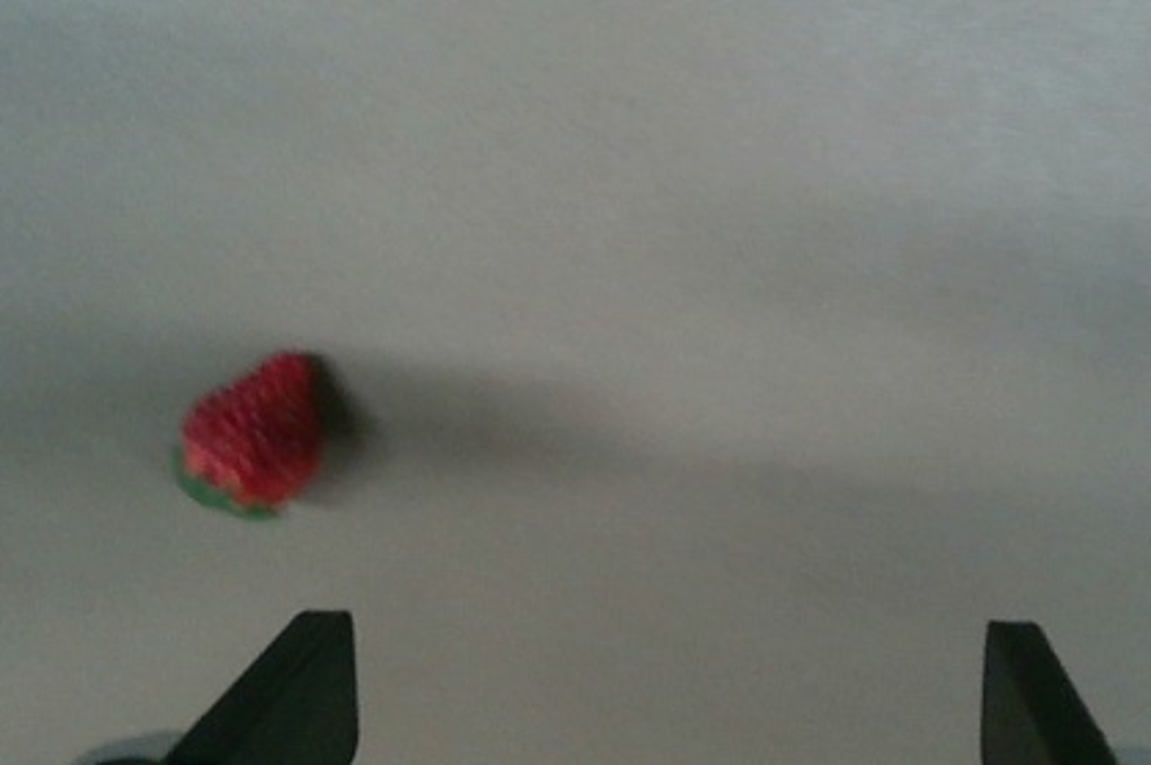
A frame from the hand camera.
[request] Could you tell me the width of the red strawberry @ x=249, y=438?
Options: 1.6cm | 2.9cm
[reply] 2.9cm
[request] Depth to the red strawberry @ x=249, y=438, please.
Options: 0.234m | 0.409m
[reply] 0.234m
